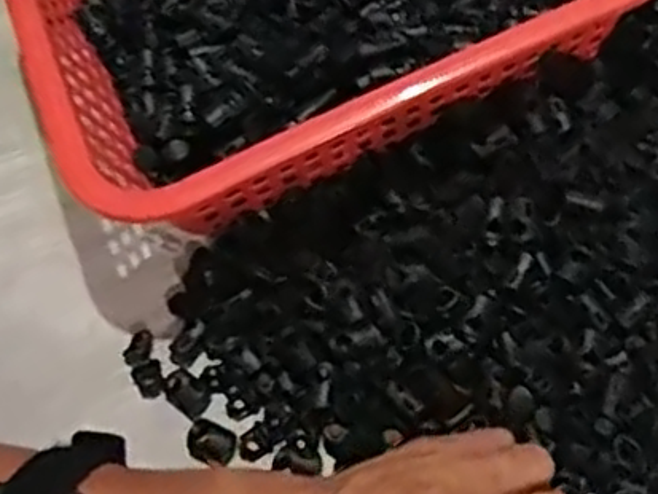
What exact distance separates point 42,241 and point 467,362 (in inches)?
8.51

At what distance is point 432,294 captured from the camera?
41.8 centimetres

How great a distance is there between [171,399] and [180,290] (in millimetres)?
50

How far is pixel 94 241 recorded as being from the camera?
48.0cm

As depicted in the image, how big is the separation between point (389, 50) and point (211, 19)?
101mm

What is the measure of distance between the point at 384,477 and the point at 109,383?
166 mm

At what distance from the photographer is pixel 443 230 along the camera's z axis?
423mm

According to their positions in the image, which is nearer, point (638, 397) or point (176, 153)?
point (638, 397)

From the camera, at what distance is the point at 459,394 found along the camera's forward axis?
40.4 cm

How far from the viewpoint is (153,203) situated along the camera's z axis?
0.394m

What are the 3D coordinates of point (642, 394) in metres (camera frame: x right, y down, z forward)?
(0.132, 0.062, 0.389)

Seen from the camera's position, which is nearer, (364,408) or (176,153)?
(364,408)

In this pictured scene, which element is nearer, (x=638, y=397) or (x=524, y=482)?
(x=524, y=482)

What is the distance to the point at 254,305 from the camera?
43.4cm

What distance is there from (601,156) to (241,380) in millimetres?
191

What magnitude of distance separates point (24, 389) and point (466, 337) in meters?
0.197

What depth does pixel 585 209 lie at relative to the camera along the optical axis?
415mm

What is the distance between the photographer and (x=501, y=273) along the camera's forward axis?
40.3cm

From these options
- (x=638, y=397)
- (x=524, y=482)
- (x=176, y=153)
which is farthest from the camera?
(x=176, y=153)

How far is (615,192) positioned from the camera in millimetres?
419

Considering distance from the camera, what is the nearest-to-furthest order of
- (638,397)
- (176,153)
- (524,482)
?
(524,482), (638,397), (176,153)

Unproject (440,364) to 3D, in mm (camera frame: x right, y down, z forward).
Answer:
(49, 50, 413)

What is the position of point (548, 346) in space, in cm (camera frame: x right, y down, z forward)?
(9.5, 4.2, 40.1)
